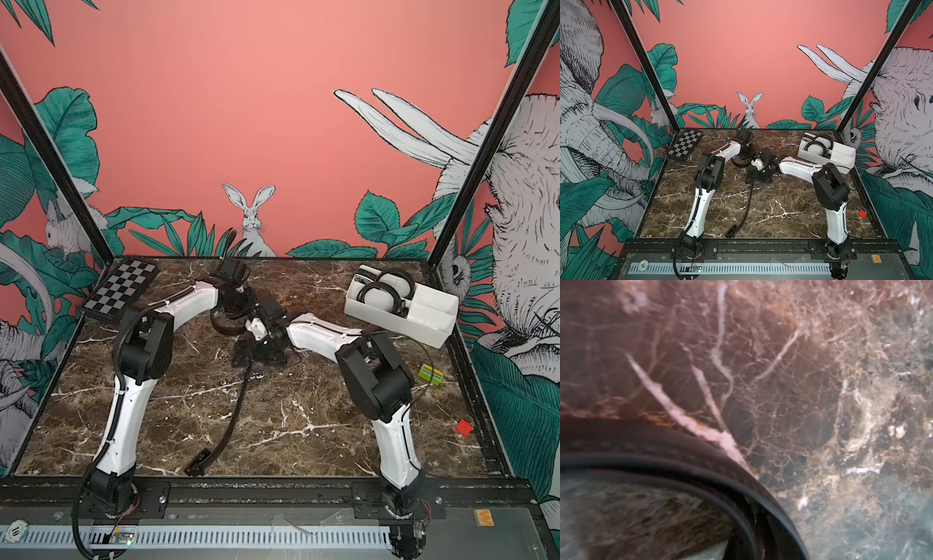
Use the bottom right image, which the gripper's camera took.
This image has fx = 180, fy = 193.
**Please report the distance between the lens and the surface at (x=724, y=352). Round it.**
Somewhere near 8 centimeters.

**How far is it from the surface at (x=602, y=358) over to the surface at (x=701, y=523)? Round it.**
It's about 7 centimeters.

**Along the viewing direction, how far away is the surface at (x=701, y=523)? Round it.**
The surface at (x=701, y=523) sits about 9 centimeters away.

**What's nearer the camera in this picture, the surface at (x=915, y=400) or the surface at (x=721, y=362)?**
The surface at (x=721, y=362) is closer to the camera.

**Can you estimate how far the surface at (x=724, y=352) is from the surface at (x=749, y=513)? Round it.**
Close to 7 centimeters.

